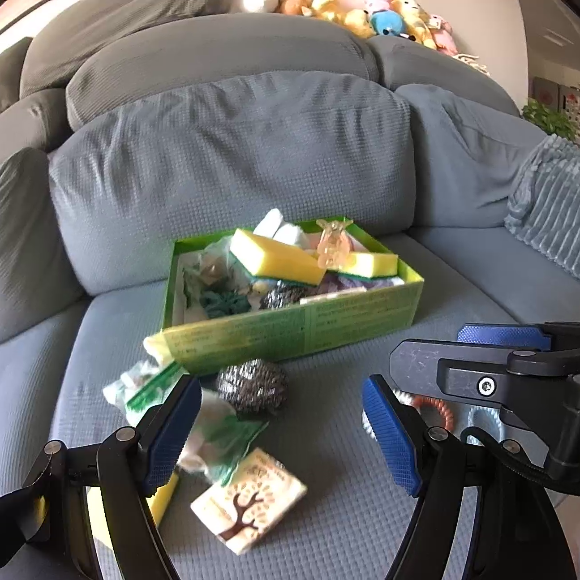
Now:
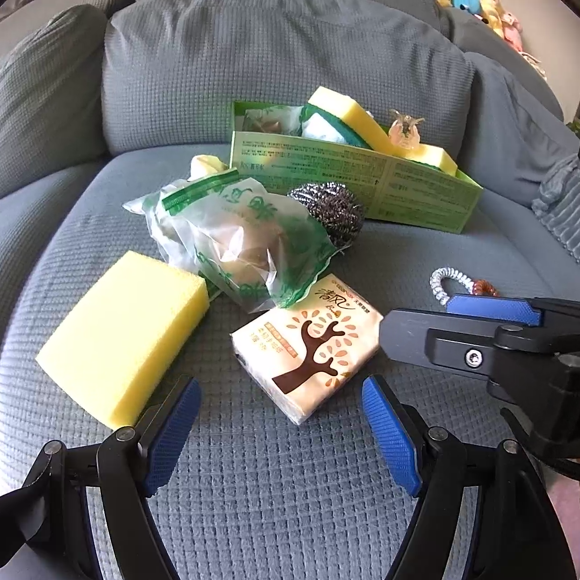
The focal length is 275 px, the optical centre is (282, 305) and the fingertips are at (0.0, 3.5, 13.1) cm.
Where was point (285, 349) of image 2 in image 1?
[223, 515]
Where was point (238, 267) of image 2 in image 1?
[186, 460]
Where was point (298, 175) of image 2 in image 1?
[227, 347]
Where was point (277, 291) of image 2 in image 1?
[214, 474]
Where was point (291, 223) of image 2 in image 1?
[212, 430]
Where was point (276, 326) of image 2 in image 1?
[216, 500]
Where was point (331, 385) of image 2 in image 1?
[254, 537]
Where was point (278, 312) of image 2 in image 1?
[217, 488]
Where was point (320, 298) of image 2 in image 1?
[247, 473]
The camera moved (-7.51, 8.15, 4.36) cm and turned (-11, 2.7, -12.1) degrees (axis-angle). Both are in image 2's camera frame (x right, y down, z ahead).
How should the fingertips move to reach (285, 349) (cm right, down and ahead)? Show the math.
In image 1: (223, 515)
Lens distortion: too large to triangulate
Estimated depth ≈ 12.1 cm
Right of the camera = (x - centre x) · depth / focal length = (285 - 282) · 12.1 / 275 = 0.1 cm
Down from the camera = (y - centre y) · depth / focal length = (349 - 305) · 12.1 / 275 = 1.9 cm
Offset = (right, down, depth) - fingertips = (0.1, 1.9, 12.1) - (0.0, 3.5, 13.1) = (0.1, -1.6, -1.0) cm
Between the fingers? maybe
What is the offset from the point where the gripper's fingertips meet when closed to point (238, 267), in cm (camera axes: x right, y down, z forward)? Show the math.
In image 1: (186, 460)
Lens distortion: too large to triangulate
Estimated depth ≈ 13.2 cm
Right of the camera = (x - centre x) · depth / focal length = (238 - 282) · 13.2 / 275 = -2.1 cm
Down from the camera = (y - centre y) · depth / focal length = (267 - 305) · 13.2 / 275 = -1.8 cm
Offset = (right, down, depth) - fingertips = (-2.1, -1.8, 13.2) - (0.0, 3.5, 13.1) = (-2.1, -5.3, 0.1) cm
Between the fingers? no
